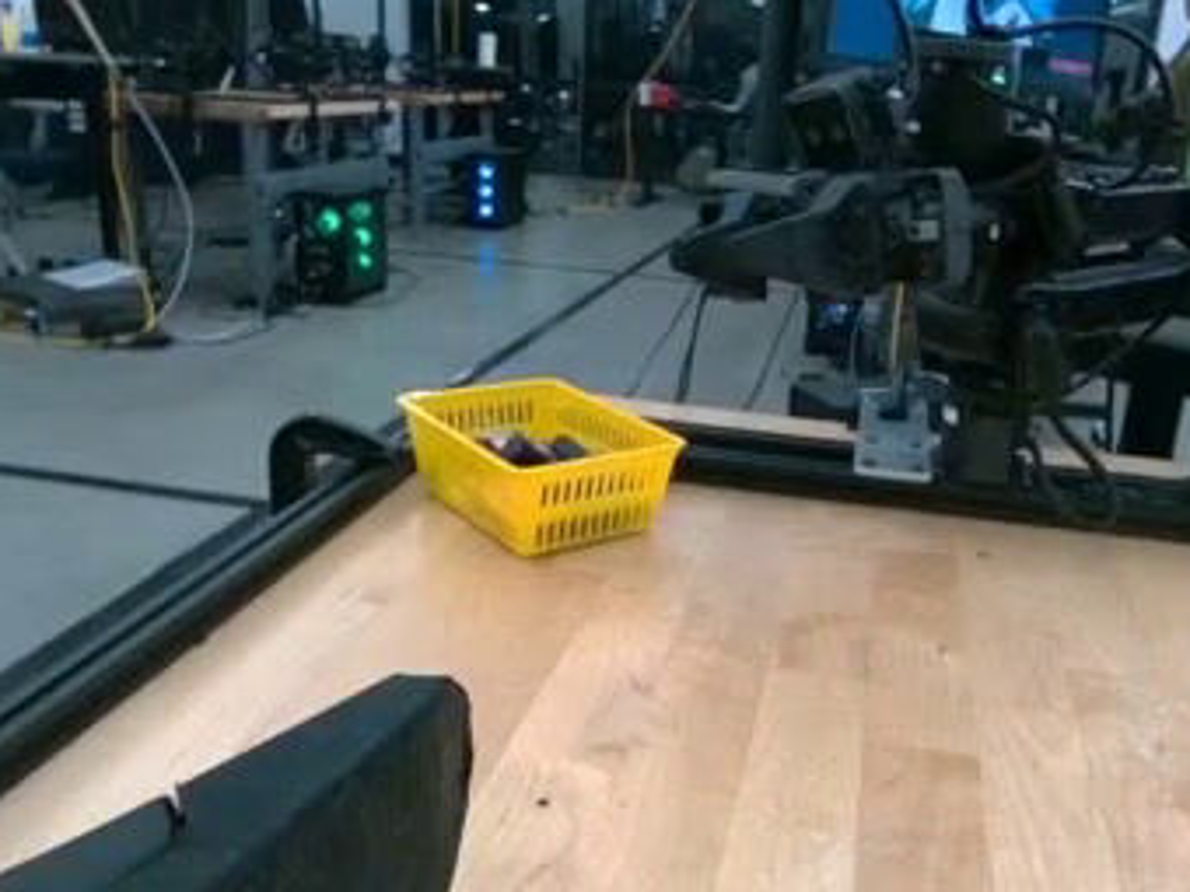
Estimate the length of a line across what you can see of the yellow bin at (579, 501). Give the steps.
True size ~ 15.1 cm
Opposite edges: (427, 479), (681, 449)
Size in the image = sqrt((681 - 427)**2 + (479 - 449)**2) = 256 px
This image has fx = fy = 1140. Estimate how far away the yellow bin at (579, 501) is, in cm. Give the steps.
Distance = focal length * true size / size in the image = 1140 * 15.1 / 256 = 67.2 cm
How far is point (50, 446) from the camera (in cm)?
305.0
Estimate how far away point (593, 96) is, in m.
5.77
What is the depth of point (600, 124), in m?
5.83
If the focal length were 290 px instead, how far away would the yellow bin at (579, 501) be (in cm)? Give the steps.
Distance = focal length * true size / size in the image = 290 * 15.1 / 256 = 17.1 cm
